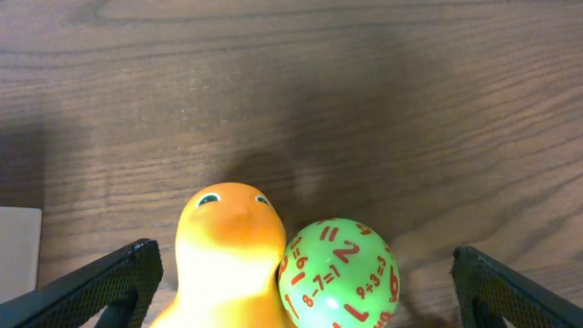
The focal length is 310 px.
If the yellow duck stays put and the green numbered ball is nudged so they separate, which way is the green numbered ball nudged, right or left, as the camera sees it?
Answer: right
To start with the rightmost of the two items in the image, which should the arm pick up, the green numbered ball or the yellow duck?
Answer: the green numbered ball
